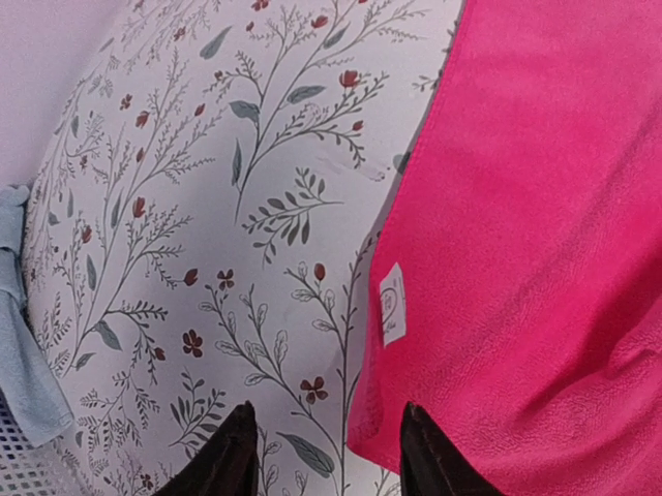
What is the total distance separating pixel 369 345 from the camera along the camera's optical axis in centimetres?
15.1

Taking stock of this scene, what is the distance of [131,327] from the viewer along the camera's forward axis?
0.696ft

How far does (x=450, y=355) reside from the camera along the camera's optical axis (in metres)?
0.137

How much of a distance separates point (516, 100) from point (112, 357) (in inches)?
11.81

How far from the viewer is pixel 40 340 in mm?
267

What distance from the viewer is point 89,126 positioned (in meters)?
0.274

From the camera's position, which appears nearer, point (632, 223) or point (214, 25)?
point (632, 223)

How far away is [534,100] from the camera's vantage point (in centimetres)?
13.7

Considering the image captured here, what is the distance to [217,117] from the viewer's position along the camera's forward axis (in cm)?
20.7

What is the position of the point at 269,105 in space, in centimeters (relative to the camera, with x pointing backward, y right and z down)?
(-19.3, -3.4, -8.0)

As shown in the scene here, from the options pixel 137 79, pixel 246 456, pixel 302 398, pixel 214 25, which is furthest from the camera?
pixel 137 79

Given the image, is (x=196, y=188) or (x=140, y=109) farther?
(x=140, y=109)

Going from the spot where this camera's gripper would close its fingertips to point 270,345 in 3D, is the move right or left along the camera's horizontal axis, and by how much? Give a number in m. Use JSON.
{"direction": "left", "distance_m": 0.029}

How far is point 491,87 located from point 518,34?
0.039 m

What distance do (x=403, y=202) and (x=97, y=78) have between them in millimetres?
341

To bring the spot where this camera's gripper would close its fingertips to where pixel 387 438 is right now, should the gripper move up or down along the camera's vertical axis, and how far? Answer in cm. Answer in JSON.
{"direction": "down", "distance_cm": 3.4}

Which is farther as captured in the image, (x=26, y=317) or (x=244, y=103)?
(x=26, y=317)

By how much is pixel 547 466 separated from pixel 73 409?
13.73 inches

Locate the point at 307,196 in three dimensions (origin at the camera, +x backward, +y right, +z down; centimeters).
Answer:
(-17.5, -1.0, -2.3)

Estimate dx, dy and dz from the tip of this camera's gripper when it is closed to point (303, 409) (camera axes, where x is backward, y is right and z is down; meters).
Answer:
(-0.067, -0.012, 0.030)

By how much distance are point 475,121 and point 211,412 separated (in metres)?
0.207

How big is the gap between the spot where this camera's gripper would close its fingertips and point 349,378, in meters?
0.063

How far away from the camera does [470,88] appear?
149mm

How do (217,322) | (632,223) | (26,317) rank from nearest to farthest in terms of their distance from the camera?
(632,223) → (217,322) → (26,317)

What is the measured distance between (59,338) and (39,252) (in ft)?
0.327

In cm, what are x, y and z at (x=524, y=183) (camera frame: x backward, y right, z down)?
(-13.5, 8.5, -2.6)

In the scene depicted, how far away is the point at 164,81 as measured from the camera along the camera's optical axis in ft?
0.774
